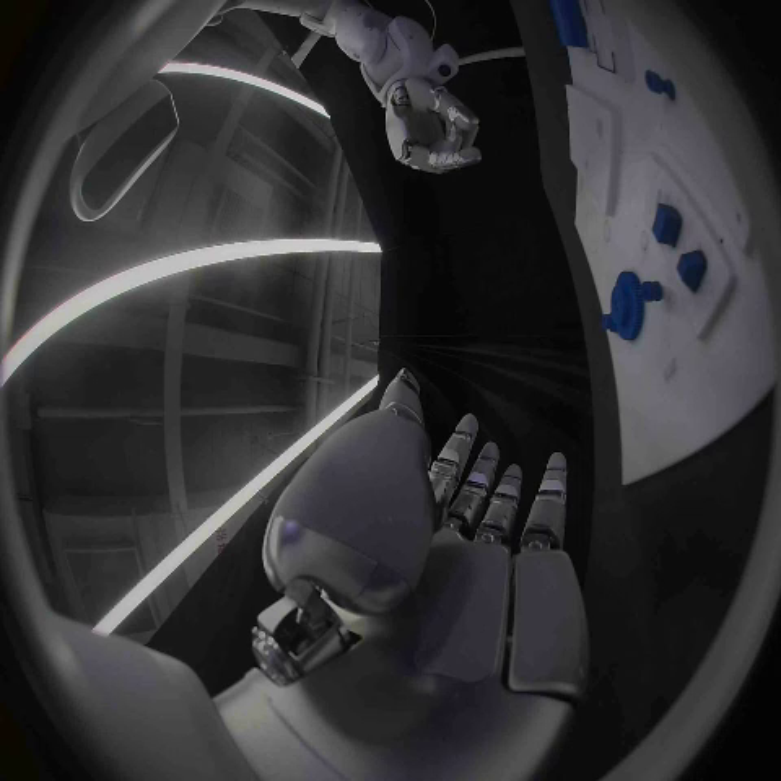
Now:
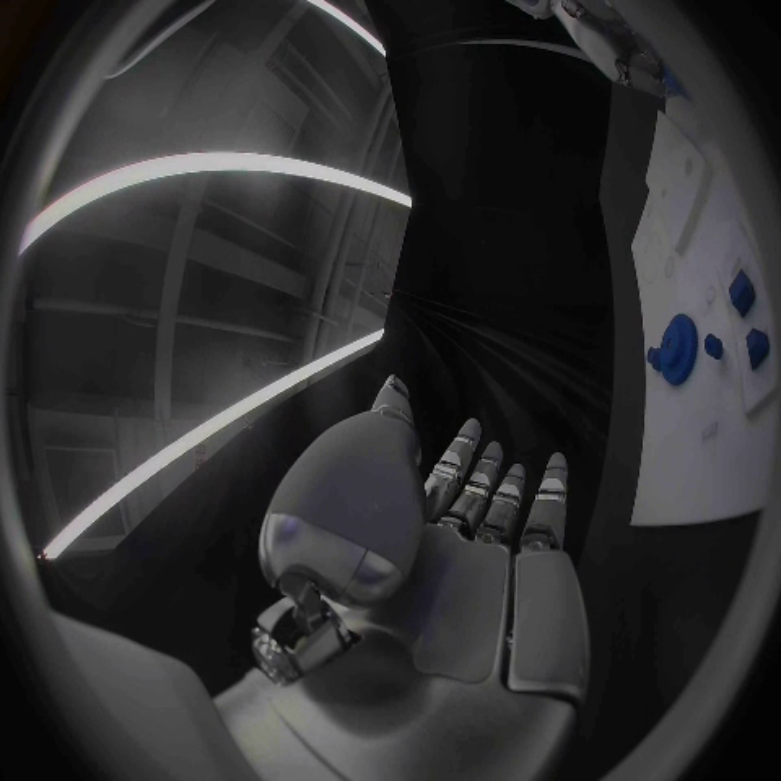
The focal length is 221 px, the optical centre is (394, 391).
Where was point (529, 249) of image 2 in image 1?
[496, 257]
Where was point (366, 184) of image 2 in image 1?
[338, 244]
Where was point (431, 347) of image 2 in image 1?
[425, 379]
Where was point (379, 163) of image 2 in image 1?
[346, 220]
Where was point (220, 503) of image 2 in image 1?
[248, 577]
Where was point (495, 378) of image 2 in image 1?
[490, 389]
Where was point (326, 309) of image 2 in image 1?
[321, 371]
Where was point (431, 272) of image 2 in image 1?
[412, 309]
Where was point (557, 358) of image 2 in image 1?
[544, 349]
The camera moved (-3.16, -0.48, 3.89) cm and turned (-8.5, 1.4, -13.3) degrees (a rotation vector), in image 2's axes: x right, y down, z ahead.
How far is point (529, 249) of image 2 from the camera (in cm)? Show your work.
In image 1: (496, 257)
Lens distortion: too large to triangulate
Depth by eye: about 92.7 cm
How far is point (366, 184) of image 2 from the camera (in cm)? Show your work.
In image 1: (338, 244)
Lens distortion: too large to triangulate
Depth by eye: about 151.7 cm
